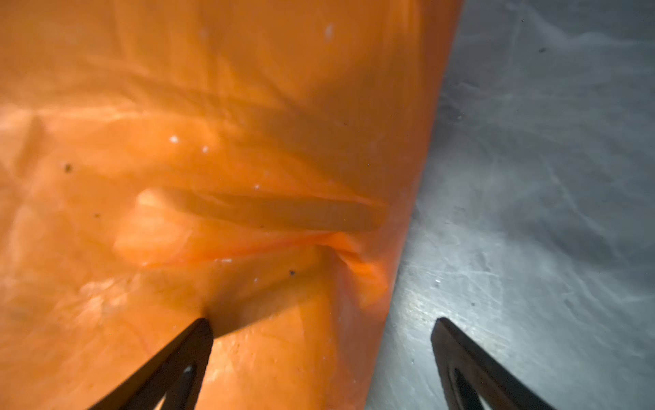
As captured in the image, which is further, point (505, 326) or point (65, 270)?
point (505, 326)

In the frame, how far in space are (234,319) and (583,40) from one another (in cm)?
19.0

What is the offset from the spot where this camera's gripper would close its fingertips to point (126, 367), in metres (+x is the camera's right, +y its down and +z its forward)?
(-0.080, 0.016, 0.002)

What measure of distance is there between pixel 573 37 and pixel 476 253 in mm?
103

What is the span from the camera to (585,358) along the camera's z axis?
11.0 centimetres

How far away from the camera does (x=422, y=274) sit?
0.492 feet

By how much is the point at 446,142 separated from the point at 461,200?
0.033 meters

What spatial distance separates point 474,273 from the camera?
0.133 meters

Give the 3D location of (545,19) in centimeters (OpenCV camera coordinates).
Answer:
(10.3, -7.6, 10.5)

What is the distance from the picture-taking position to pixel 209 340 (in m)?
0.094

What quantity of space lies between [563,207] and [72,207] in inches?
7.67

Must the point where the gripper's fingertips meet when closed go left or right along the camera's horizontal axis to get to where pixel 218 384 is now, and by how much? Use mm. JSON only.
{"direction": "left", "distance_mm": 45}

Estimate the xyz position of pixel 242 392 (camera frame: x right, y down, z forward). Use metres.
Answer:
(-0.036, 0.082, 0.104)

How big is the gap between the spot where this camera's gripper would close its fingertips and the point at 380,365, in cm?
11.6

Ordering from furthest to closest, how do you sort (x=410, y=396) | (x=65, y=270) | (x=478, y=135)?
(x=410, y=396), (x=478, y=135), (x=65, y=270)

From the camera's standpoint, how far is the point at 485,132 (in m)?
0.122

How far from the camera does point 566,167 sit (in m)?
0.106

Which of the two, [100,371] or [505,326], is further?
[505,326]

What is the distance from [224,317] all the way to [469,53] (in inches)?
6.80

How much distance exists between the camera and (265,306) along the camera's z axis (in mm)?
104

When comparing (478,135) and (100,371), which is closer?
(100,371)

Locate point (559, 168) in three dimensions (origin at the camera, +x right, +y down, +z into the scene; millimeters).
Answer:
(112, -13, 108)

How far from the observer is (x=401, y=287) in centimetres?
15.9

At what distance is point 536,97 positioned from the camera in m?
0.109

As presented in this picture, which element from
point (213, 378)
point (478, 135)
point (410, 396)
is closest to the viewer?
point (213, 378)

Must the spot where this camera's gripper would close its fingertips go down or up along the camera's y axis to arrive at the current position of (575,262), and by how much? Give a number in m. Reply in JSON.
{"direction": "up", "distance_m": 0.022}

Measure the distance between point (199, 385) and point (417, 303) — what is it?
0.129m
